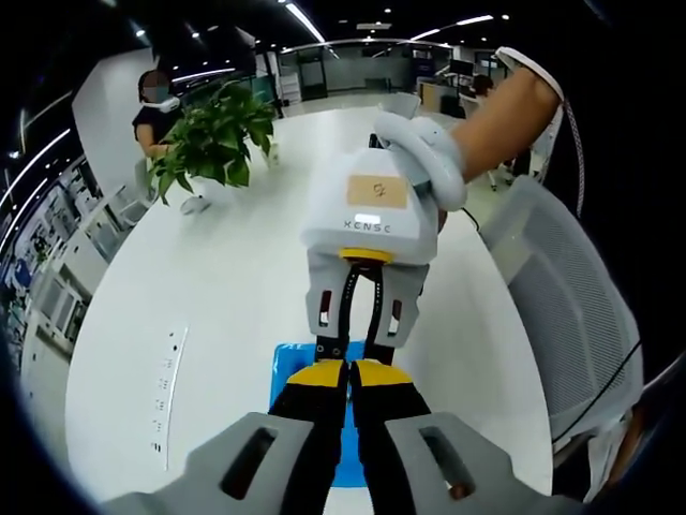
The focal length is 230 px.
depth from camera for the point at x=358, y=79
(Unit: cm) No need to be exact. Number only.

490

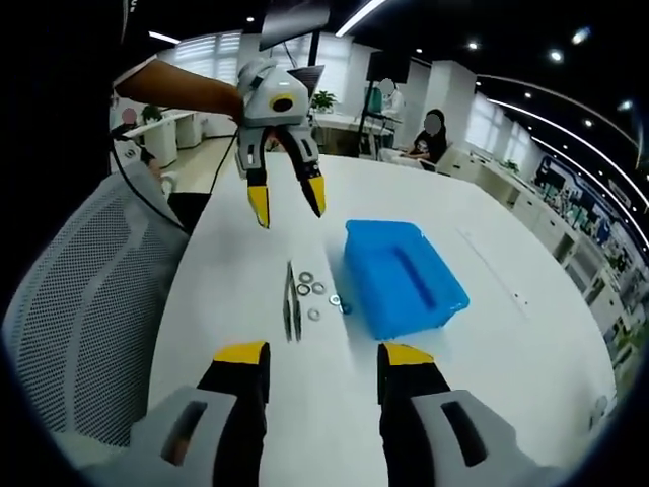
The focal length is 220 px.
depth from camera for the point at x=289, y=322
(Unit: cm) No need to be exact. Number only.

22

